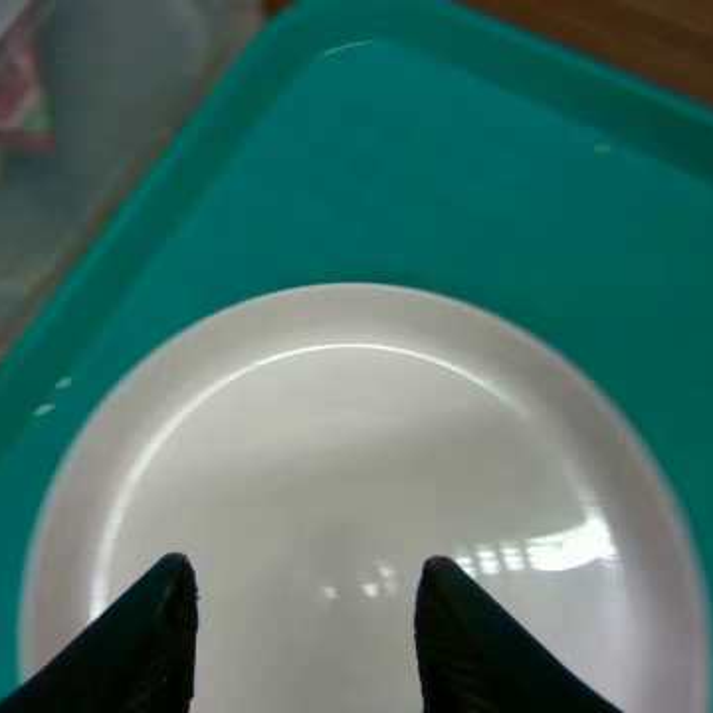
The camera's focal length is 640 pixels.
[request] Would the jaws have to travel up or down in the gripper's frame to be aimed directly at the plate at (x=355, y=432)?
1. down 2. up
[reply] 1.
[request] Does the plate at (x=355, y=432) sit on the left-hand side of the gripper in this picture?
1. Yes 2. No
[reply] 2.
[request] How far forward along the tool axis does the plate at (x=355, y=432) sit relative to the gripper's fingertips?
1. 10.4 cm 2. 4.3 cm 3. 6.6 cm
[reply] 1.
